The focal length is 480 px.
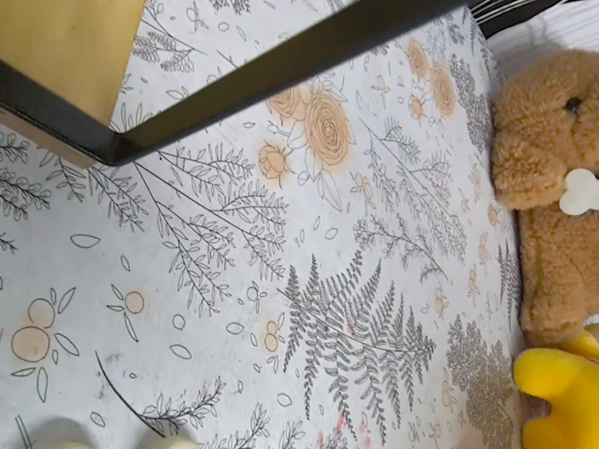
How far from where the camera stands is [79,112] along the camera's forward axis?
0.501 feet

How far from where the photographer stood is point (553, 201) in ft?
1.531

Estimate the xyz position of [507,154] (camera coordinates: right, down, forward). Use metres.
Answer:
(0.166, -0.053, 0.474)

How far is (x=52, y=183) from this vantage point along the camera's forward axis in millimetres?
155

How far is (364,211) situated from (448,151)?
139 millimetres

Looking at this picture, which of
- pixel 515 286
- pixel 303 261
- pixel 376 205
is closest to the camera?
pixel 303 261

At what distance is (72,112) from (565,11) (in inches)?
19.68

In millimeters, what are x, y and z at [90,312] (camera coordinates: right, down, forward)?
(-73, 29, 159)

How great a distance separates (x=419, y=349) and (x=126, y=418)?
0.224 m

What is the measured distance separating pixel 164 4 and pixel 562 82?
37.0cm

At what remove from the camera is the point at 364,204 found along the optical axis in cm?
31.5

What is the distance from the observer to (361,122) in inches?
12.78

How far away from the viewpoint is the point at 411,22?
0.324 ft

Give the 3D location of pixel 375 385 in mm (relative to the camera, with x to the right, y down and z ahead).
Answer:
(40, 88, 296)

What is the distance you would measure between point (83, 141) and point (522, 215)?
443mm

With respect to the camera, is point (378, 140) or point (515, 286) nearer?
point (378, 140)

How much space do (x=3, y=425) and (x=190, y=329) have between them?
0.081 m

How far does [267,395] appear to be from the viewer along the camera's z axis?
22.5 centimetres

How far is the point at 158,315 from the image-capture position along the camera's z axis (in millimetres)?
183

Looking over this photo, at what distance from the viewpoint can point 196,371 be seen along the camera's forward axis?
0.194m

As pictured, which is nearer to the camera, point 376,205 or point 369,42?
point 369,42

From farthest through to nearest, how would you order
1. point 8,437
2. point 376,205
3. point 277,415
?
1. point 376,205
2. point 277,415
3. point 8,437

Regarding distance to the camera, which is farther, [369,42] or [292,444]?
[292,444]
